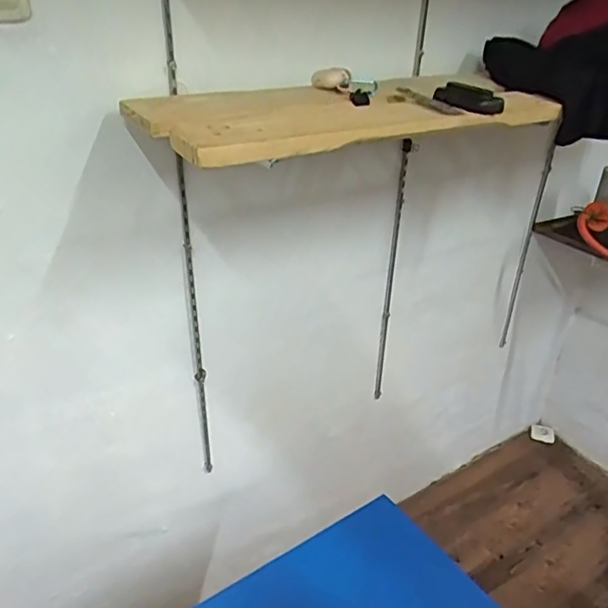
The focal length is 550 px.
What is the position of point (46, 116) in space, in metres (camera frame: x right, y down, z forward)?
(-0.365, -0.265, 0.776)

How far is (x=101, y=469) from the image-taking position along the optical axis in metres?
1.147

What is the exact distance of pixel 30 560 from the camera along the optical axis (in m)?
1.163

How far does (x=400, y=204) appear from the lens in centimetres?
122.2

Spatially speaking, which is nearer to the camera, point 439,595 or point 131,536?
point 439,595

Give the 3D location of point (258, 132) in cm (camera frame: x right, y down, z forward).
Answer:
(-5.5, -20.9, 66.5)

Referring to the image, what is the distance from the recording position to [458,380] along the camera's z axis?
1747 mm

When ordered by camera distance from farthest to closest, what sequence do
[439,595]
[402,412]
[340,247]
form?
[402,412] → [340,247] → [439,595]

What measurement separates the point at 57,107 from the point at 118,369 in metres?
0.465

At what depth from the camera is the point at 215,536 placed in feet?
4.668

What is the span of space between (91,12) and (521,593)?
1761 millimetres

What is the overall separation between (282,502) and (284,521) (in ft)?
0.209

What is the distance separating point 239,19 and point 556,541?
173.8 cm

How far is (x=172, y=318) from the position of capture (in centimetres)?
101.4

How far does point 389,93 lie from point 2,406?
2.770 feet

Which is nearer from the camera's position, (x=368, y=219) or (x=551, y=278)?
(x=368, y=219)

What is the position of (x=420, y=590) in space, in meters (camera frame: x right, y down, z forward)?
(0.167, 0.409, 0.781)

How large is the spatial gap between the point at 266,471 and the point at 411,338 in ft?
1.792

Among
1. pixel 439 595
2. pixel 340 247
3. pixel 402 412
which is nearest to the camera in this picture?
pixel 439 595

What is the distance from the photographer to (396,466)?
169.9 cm

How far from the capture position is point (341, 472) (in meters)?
1.544

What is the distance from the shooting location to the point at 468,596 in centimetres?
76.8

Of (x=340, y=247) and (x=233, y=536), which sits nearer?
(x=340, y=247)
